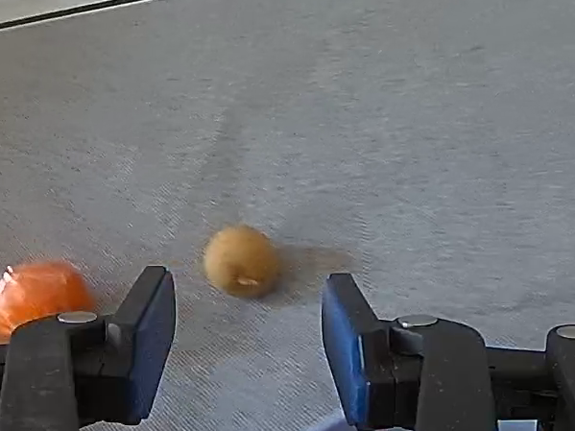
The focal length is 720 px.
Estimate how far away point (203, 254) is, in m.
0.261
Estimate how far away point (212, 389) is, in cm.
23.7
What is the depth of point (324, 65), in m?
0.324
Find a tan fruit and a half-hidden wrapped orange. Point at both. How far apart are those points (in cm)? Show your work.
Tan fruit: at (242, 260), depth: about 25.1 cm
Half-hidden wrapped orange: at (37, 292), depth: about 24.7 cm
Offset across the image: about 7.5 cm
Depth offset = 25.1 - 24.7 = 0.4 cm
Total distance = sqrt(offset across the image^2 + depth offset^2) = sqrt(7.5^2 + 0.4^2) = 7.5 cm
